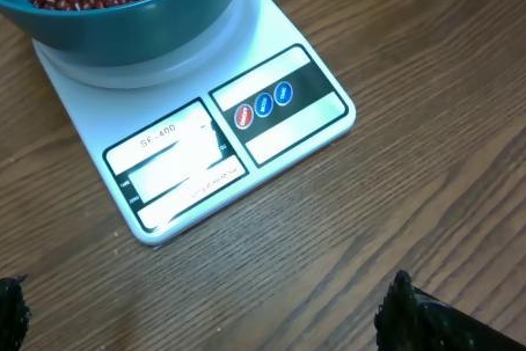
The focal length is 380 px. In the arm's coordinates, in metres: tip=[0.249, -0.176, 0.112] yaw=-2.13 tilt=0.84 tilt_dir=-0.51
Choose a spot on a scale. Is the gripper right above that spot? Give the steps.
Scale: at (199, 119)
Spot straight below the gripper: (219, 310)
Offset right in the image ~ -0.011 m
Offset up in the image ~ 0.108 m
Image right, in the arm's axes = (cos(yaw), sin(yaw)) = (cos(-2.13), sin(-2.13)) = (-0.531, -0.848)
Image up, in the arm's axes = (-sin(yaw), cos(yaw)) = (0.848, -0.531)
Move = offset right * image right + offset up * image up = -0.011 * (-0.531, -0.848) + 0.108 * (0.848, -0.531) = (0.097, -0.048) m
New position = tip + move = (0.249, -0.176) + (0.097, -0.048) = (0.346, -0.224) m
Distance to move = sqrt(0.097**2 + (-0.048)**2) = 0.108 m
Lined up (within 0.02 m)? 0.108 >= 0.02, so no
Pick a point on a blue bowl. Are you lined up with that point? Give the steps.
Blue bowl: at (122, 35)
Spot straight below the gripper: (219, 310)
Offset right in the image ~ -0.042 m
Offset up in the image ~ 0.116 m
Image right, in the arm's axes = (cos(yaw), sin(yaw)) = (cos(-2.13), sin(-2.13)) = (-0.531, -0.848)
Image up, in the arm's axes = (-sin(yaw), cos(yaw)) = (0.848, -0.531)
Move = offset right * image right + offset up * image up = -0.042 * (-0.531, -0.848) + 0.116 * (0.848, -0.531) = (0.121, -0.026) m
New position = tip + move = (0.249, -0.176) + (0.121, -0.026) = (0.370, -0.202) m
Distance to move = sqrt(0.121**2 + (-0.026)**2) = 0.124 m
Lined up (within 0.02 m)? 0.124 >= 0.02, so no
